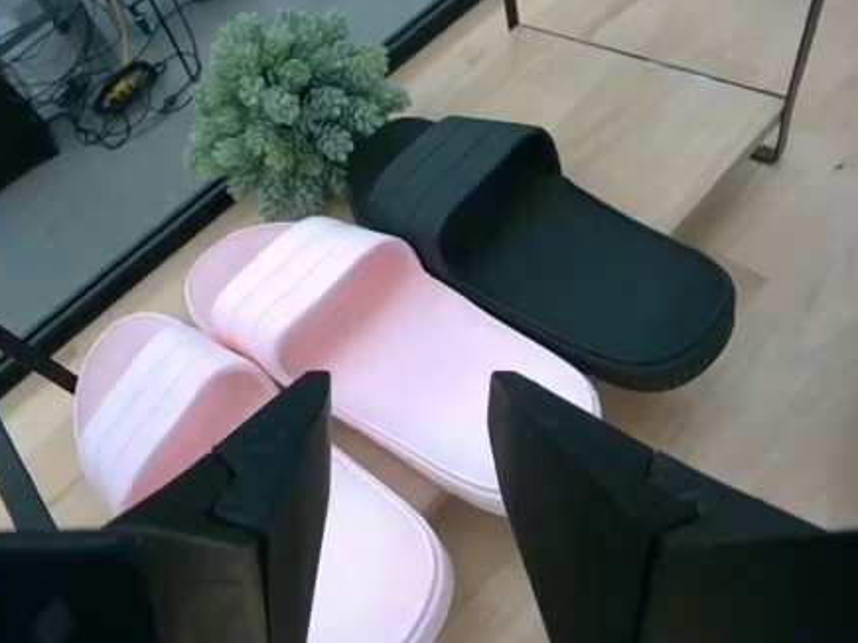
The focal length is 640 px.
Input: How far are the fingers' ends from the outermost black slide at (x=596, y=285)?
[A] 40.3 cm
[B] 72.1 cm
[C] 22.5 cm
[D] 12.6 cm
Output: [C] 22.5 cm
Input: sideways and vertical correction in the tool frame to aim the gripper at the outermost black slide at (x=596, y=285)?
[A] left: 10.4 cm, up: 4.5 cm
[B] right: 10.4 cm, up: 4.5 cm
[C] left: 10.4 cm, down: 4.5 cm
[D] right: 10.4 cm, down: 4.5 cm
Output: [D] right: 10.4 cm, down: 4.5 cm
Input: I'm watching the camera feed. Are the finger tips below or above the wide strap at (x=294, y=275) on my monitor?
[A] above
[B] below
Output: [B] below
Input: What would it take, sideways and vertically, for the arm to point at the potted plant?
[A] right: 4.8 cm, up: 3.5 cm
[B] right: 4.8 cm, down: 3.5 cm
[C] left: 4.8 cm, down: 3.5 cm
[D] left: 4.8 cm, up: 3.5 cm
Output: [D] left: 4.8 cm, up: 3.5 cm
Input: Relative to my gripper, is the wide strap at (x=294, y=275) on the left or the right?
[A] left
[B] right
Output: [A] left
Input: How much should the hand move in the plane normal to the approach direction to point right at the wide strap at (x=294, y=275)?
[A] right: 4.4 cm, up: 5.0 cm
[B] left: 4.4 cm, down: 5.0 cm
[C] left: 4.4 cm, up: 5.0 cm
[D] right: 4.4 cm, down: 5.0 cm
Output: [B] left: 4.4 cm, down: 5.0 cm
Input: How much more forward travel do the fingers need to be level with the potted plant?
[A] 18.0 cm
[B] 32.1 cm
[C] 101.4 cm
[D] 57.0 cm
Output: [B] 32.1 cm
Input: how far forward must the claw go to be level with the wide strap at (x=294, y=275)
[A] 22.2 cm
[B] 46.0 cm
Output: [A] 22.2 cm
